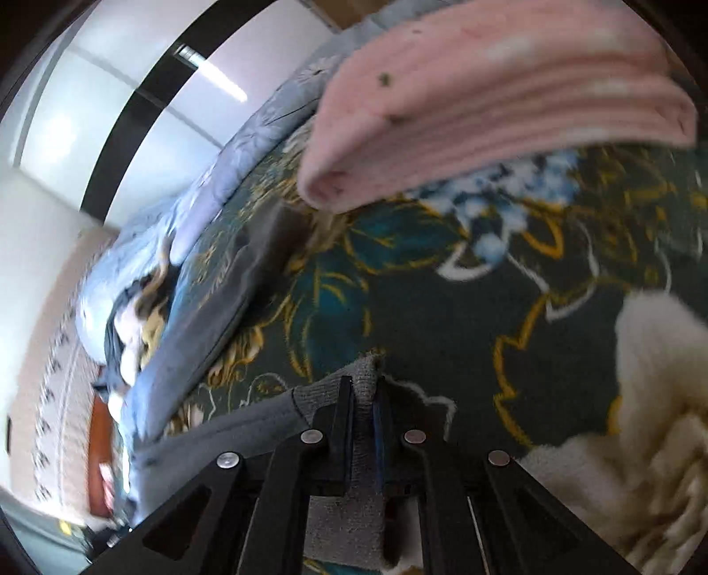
Operator: Compute the depth of pixel (366,427) in camera coordinates. Answer in centimeters. Number only.
Robot: 10.5
Operator: Compute the depth of pixel (519,216) in camera coordinates. Answer in centimeters. Number only.
Robot: 11.5
Operator: Compute the depth of pixel (273,413) in camera coordinates. Answer in centimeters. Number only.
Robot: 14.2
Operator: Compute the depth of pixel (364,208) in camera coordinates. Answer in centimeters. Number only.
Robot: 19.7
Operator: Compute the depth of pixel (382,211) in camera coordinates. Answer in centimeters. Number only.
Robot: 18.2
Operator: Compute the depth of pixel (337,337) in camera coordinates. Answer in centimeters. Number only.
Robot: 16.0
Operator: how far is it pixel (337,337) to pixel (519,216)
Answer in centimeters. Number only.
Robot: 12.2
